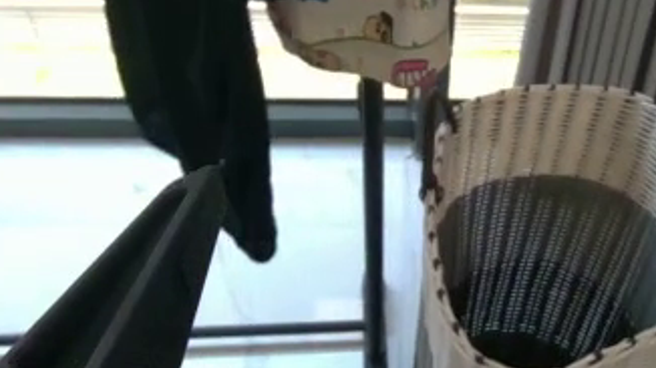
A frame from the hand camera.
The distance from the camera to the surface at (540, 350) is 40.0 in.
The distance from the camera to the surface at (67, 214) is 51.5 in.
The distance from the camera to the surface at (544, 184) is 36.5 in.
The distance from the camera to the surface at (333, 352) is 40.7 in.
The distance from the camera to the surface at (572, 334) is 39.4 in.
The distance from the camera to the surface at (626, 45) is 47.8 in.
